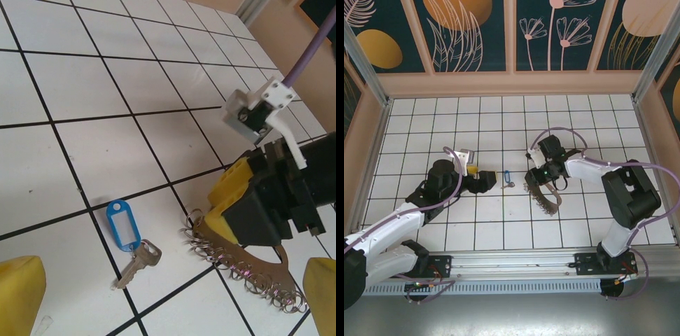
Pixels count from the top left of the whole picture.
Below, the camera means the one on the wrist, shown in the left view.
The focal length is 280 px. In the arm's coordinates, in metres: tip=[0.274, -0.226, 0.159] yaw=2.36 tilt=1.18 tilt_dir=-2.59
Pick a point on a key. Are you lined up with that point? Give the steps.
Key: pixel (149, 256)
Going straight down, the gripper lands at: (67, 327)
Offset right in the picture: about 0.059 m
Offset up in the picture: about 0.061 m
Picture right, in the arm's axes = (cos(yaw), sin(yaw)) = (cos(2.36), sin(2.36)) = (-0.710, 0.704)
Picture up, in the arm's axes = (-sin(yaw), cos(yaw)) = (-0.704, -0.710)
Move = offset right * picture right + offset up * picture up = 0.059 * (-0.710, 0.704) + 0.061 * (-0.704, -0.710) = (-0.085, -0.002) m
New position = tip + move = (0.274, -0.226) + (-0.085, -0.002) = (0.189, -0.228) m
Length of the move = sqrt((-0.085)^2 + (-0.002)^2) = 0.085 m
Lined up (within 0.02 m)? 0.085 >= 0.02, so no
